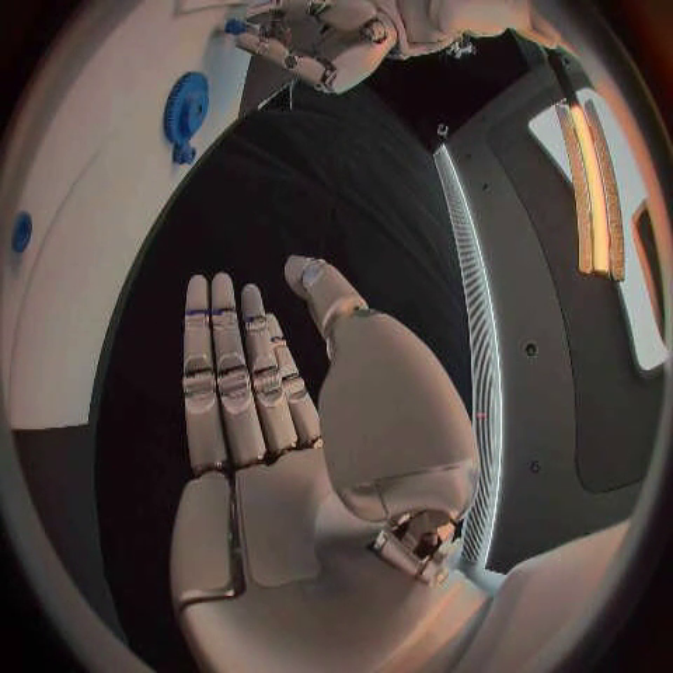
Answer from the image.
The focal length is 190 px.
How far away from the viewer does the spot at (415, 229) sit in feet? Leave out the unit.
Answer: 4.0
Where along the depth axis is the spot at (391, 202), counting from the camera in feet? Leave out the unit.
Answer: 3.6
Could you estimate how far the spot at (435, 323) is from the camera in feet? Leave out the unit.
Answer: 3.7
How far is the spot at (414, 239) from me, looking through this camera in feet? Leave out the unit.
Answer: 3.8
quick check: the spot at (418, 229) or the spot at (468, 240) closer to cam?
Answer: spot at (418, 229)
